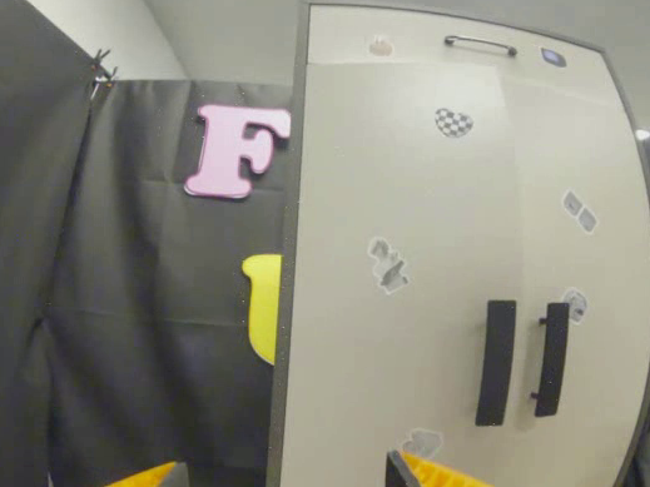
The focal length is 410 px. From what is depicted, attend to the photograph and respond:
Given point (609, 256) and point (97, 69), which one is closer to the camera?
point (609, 256)

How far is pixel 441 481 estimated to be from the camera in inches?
4.22

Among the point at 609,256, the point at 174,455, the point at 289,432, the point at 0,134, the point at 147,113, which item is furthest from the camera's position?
the point at 147,113

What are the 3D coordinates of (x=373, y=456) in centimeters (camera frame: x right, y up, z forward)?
(6.2, -26.6, 38.6)

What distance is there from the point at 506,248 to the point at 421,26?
15.85 inches

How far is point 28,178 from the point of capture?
731 millimetres

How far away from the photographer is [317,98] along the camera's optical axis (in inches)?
18.35

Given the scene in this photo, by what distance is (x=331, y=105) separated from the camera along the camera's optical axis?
461 mm

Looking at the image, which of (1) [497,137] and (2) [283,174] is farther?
(2) [283,174]

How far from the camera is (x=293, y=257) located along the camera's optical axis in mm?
423

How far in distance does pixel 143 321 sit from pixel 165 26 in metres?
2.169

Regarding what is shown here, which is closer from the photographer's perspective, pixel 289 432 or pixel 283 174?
pixel 289 432

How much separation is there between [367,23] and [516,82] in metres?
0.244

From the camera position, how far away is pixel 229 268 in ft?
3.123

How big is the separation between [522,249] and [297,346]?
0.292m

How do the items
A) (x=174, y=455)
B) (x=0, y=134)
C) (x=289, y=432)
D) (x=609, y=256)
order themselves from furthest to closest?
(x=174, y=455) > (x=0, y=134) > (x=609, y=256) > (x=289, y=432)

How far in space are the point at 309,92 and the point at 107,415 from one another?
0.860 metres

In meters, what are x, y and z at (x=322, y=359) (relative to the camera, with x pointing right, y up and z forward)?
(0.000, -0.136, 0.398)

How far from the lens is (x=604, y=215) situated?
46.9cm

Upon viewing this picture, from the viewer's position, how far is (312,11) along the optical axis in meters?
0.536

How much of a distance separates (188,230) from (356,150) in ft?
2.086

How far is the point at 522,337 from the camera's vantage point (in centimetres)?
42.0

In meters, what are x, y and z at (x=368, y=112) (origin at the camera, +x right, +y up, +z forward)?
(0.056, 0.179, 0.457)
